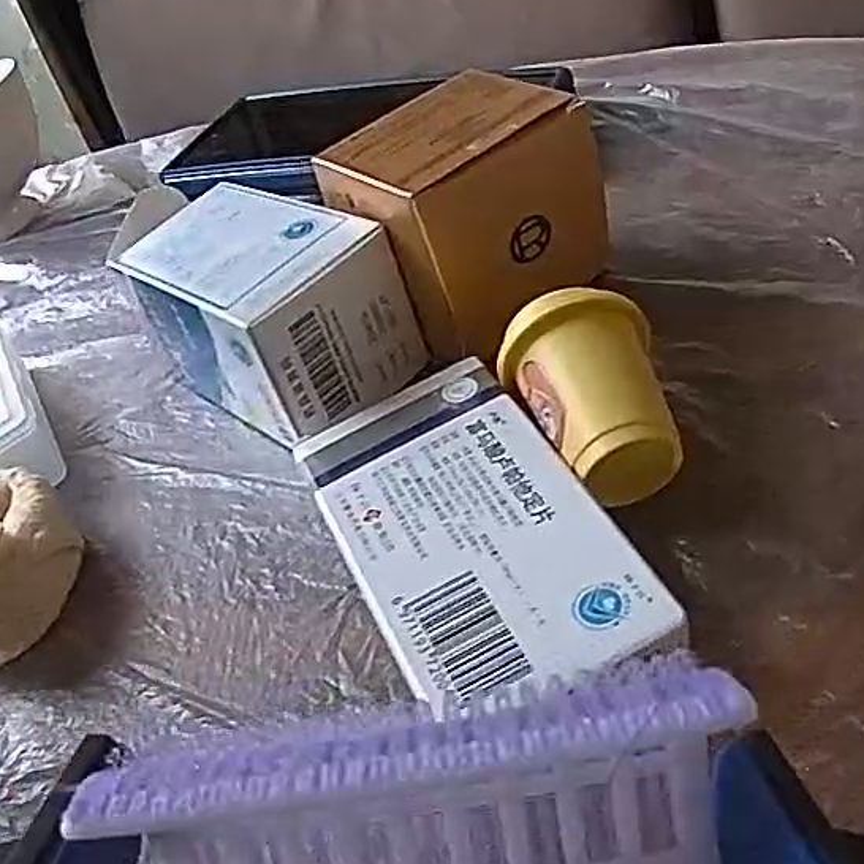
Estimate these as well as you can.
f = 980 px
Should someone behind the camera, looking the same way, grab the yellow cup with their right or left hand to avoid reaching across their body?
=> right
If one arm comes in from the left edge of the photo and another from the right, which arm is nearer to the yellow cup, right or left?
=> right
